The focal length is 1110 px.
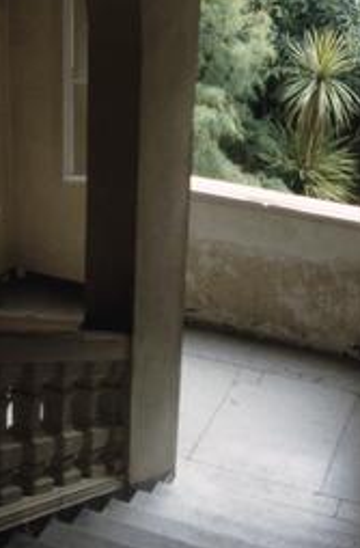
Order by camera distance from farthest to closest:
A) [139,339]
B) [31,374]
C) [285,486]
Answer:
[285,486] > [139,339] > [31,374]

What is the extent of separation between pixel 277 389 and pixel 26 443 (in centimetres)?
267

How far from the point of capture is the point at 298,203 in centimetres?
642

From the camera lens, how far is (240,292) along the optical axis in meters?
6.66

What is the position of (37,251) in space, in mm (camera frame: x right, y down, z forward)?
(-903, -144, 7021)

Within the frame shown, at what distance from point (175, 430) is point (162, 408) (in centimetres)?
23

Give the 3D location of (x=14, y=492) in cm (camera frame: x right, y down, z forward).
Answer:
(-56, 73, 379)

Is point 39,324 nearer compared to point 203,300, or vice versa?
point 39,324

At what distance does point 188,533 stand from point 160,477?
56 cm

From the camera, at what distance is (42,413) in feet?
13.9

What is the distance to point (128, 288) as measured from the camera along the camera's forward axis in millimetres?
4234

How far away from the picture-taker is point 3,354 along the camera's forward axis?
3.43 m

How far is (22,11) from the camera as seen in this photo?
637 cm

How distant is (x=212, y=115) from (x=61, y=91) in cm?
162

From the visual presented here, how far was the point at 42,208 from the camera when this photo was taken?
688 centimetres

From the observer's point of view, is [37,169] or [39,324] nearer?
[39,324]

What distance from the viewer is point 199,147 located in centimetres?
791

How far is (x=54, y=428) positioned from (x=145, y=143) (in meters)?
1.07

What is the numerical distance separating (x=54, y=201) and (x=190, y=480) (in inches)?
87.9

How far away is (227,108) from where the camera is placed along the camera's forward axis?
8.00m

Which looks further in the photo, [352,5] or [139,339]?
[352,5]

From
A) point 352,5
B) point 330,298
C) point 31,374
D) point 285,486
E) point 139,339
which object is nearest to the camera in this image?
point 31,374

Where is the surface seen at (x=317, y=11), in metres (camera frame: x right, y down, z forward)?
(1.07, -2.02, 8.46)
